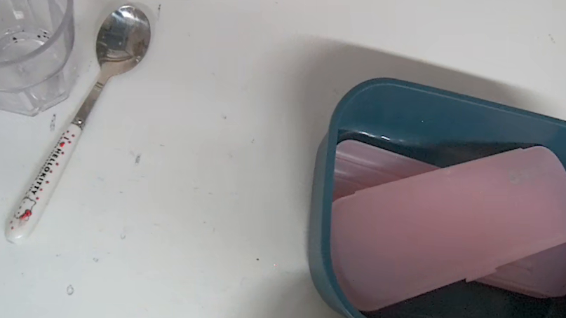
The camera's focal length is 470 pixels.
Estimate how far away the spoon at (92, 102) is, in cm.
31.4
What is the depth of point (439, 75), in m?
0.435
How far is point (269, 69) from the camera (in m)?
0.392
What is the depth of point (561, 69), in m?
0.476
